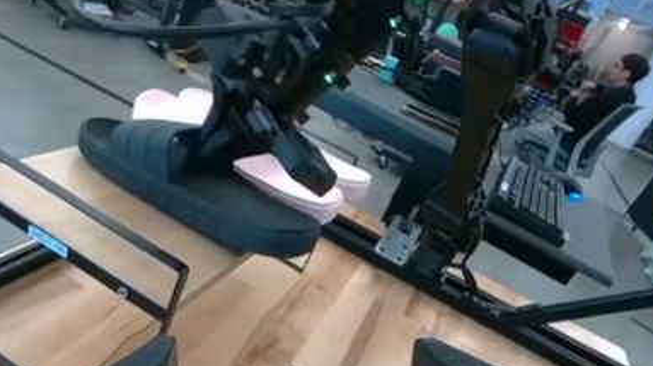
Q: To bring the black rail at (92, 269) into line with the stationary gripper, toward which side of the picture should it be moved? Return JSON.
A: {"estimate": "right"}
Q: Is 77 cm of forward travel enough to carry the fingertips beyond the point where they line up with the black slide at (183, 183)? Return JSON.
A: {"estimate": true}
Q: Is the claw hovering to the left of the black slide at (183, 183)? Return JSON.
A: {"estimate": false}
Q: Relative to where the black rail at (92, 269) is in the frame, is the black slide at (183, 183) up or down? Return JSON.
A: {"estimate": "up"}
